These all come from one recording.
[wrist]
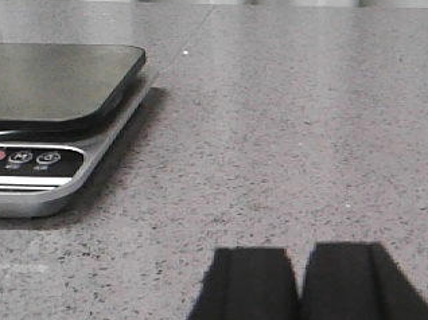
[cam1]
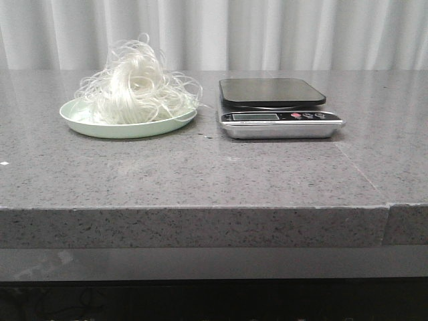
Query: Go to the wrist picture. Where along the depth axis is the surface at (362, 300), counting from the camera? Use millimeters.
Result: From where the picture was taken, the surface at (362, 300) is about 94 millimeters away.
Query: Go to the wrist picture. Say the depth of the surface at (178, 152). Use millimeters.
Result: The estimated depth of the surface at (178, 152) from the camera is 414 millimeters.
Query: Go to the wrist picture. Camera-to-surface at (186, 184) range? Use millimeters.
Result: The surface at (186, 184) has a depth from the camera of 376 millimeters.
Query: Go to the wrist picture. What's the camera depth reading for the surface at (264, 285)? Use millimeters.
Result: The surface at (264, 285) is at a depth of 97 millimeters.
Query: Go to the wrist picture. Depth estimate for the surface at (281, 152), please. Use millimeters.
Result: From the look of it, the surface at (281, 152) is 410 millimeters from the camera.
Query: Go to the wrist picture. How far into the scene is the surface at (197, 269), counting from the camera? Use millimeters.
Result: In camera coordinates, the surface at (197, 269) has a depth of 304 millimeters.
